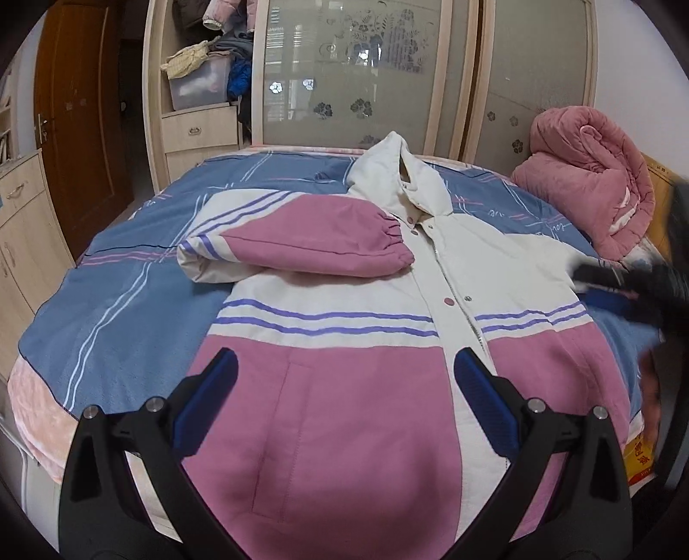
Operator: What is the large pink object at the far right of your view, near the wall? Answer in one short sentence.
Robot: It is a rolled-up pink quilt.
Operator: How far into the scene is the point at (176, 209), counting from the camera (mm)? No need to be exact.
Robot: 462 mm
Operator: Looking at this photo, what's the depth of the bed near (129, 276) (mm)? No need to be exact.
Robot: 304 mm
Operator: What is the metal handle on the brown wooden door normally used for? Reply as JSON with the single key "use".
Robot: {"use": "opening and closing the door"}
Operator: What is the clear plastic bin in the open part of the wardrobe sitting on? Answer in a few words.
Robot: on top of the drawers
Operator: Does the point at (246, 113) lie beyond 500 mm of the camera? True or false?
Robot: true
